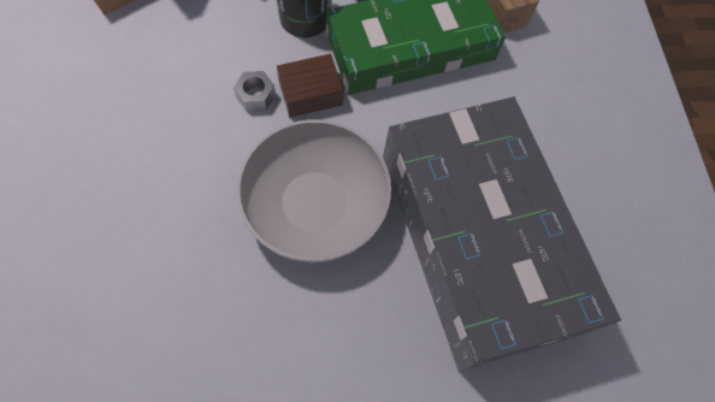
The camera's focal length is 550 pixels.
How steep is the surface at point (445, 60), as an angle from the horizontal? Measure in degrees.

90 degrees

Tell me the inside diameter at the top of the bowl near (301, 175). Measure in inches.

6 in

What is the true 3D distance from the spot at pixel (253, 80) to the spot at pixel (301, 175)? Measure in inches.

5 in

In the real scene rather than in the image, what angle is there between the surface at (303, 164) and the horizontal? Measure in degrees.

24 degrees

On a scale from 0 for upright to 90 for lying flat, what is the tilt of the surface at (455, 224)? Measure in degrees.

90 degrees

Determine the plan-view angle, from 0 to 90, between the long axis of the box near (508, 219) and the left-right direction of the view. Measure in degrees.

73 degrees

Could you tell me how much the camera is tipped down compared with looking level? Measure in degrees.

67 degrees

